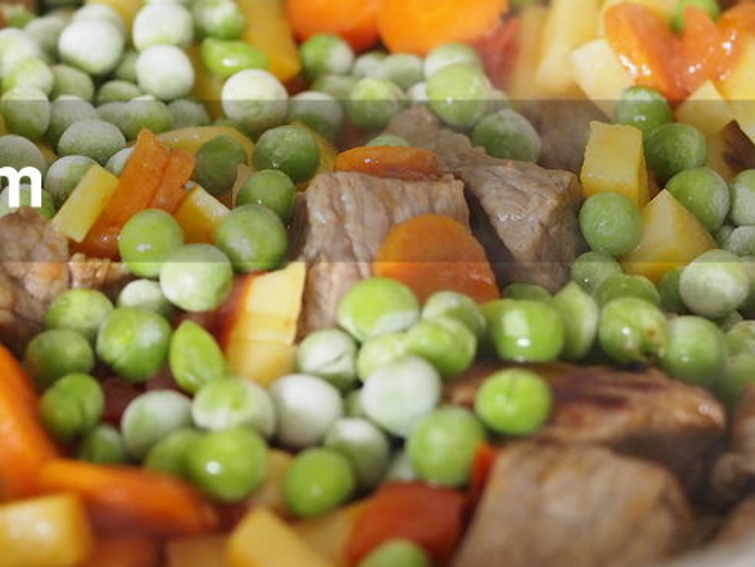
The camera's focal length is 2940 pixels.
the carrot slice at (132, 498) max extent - 22 millimetres
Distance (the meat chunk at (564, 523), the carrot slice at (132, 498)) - 52 millimetres
